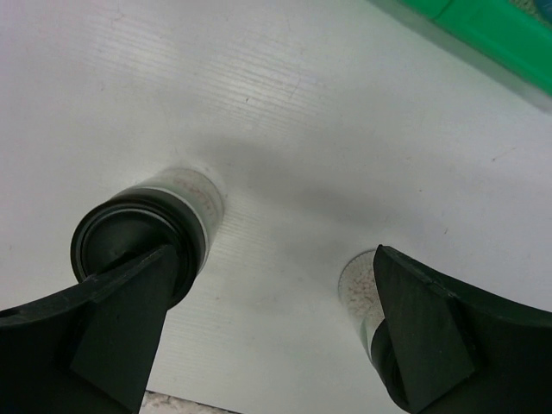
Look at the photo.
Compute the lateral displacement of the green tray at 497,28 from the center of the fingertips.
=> Right: 14.0 centimeters.
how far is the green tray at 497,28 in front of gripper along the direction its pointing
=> 14.1 centimeters.
